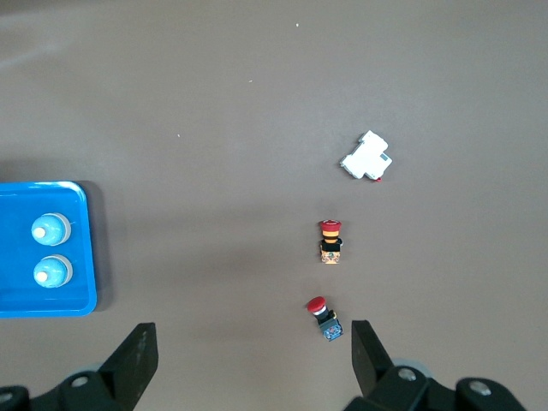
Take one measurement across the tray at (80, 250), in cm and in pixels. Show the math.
Real span ~ 26.9 cm
Edge pixels: (48, 181), (48, 317)
Span in pixels = 317 - 181 = 136 px
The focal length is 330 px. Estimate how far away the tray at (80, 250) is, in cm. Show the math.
Depth = focal length * real span / span in pixels = 330 * 26.9 / 136 = 65.3 cm
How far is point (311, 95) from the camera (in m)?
0.603
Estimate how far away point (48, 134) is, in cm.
63.2
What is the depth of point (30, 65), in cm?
61.8
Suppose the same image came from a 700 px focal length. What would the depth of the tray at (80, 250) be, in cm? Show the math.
Depth = focal length * real span / span in pixels = 700 * 26.9 / 136 = 138.5 cm
